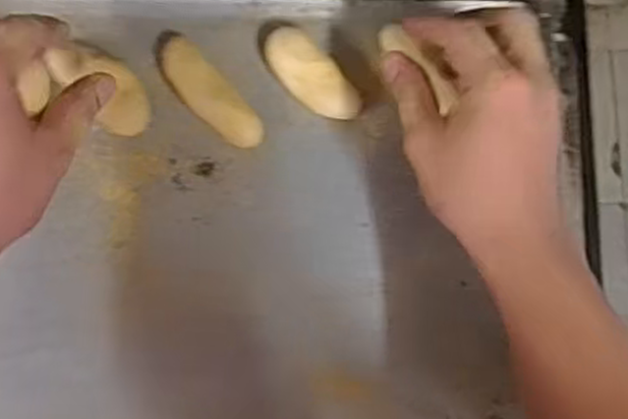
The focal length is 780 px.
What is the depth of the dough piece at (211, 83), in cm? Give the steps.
Edges: (158, 41), (258, 145)
Actual size ≈ 9.2 cm
Apparent size = √((258 - 158)² + (145 - 41)²) = 144 px
Depth = focal length × actual size / apparent size = 780 × 9.2 / 144 = 49.8 cm
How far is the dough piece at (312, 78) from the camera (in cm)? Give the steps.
Edges: (268, 33), (353, 119)
Actual size ≈ 7.8 cm
Apparent size = √((353 - 268)² + (119 - 33)²) = 121 px
Depth = focal length × actual size / apparent size = 780 × 7.8 / 121 = 50.3 cm
